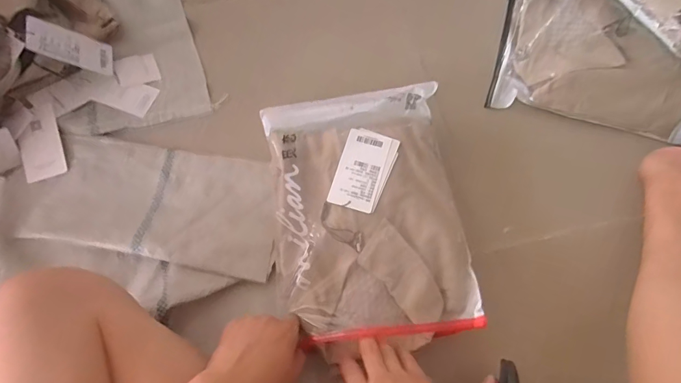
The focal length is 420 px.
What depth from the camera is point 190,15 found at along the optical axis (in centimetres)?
79.2

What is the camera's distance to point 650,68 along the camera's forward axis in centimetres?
65.7

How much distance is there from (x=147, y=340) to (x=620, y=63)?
78.0 centimetres

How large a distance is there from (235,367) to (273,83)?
0.656 metres

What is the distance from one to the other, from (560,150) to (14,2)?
0.907m

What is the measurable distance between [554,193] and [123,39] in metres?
0.784

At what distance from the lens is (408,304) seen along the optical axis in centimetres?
55.2

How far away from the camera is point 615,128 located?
0.685 m

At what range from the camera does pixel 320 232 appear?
56.6 centimetres

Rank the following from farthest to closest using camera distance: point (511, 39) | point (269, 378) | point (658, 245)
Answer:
point (511, 39) → point (658, 245) → point (269, 378)

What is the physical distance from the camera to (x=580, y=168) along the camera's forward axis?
2.169ft

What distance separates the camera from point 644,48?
655 millimetres

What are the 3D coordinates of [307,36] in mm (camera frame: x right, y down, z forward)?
(-76, -353, 947)

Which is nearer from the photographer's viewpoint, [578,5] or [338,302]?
[338,302]

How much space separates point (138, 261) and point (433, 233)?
0.422 m

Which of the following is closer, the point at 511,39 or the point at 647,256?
the point at 647,256

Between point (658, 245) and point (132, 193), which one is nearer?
point (658, 245)

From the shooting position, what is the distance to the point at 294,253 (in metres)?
0.568

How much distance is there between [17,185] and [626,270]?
905mm

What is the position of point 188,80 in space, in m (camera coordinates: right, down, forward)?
(-0.271, -0.197, 0.739)

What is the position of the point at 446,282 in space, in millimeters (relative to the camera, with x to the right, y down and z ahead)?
(143, 122, 560)

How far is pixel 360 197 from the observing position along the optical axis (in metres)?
0.574

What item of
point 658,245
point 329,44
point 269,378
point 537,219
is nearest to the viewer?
point 269,378
